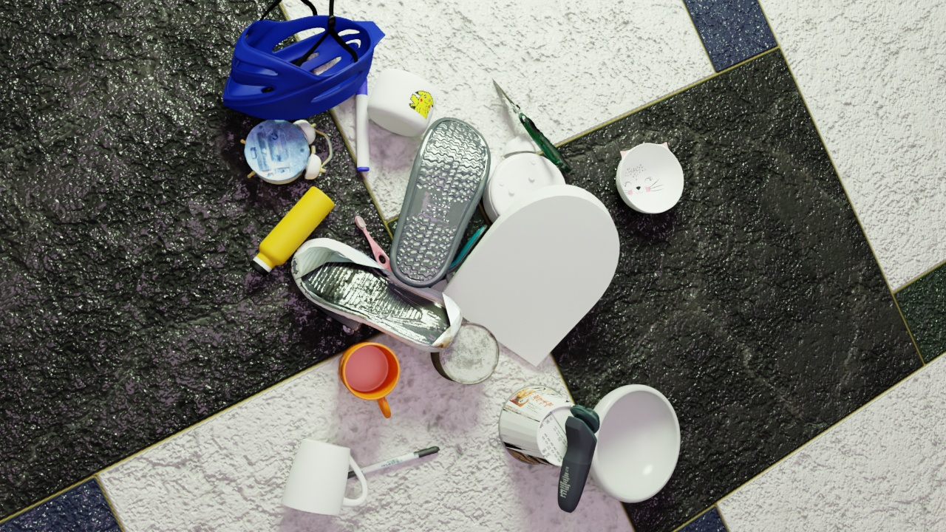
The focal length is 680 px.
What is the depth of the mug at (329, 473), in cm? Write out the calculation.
Opposite edges: (289, 470), (368, 489)
Real size across the view ≈ 11.2 cm
Apparent size = √((368 - 289)² + (489 - 470)²) = 81 px
Distance from the camera = focal length × real size / apparent size = 680 × 11.2 / 81 = 94.0 cm
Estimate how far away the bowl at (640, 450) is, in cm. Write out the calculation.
Opposite edges: (635, 384), (635, 503)
Real size across the view ≈ 18.4 cm
Apparent size = 503 - 384 = 119 px
Distance from the camera = focal length × real size / apparent size = 680 × 18.4 / 119 = 105.1 cm
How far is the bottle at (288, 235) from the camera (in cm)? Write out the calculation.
Opposite edges: (325, 194), (257, 270)
Real size across the view ≈ 14.6 cm
Apparent size = √((325 - 257)² + (270 - 194)²) = 102 px
Distance from the camera = focal length × real size / apparent size = 680 × 14.6 / 102 = 97.3 cm
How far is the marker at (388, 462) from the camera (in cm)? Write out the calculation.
Opposite edges: (347, 476), (439, 447)
Real size across the view ≈ 14.1 cm
Apparent size = √((439 - 347)² + (476 - 447)²) = 96 px
Distance from the camera = focal length × real size / apparent size = 680 × 14.1 / 96 = 99.9 cm
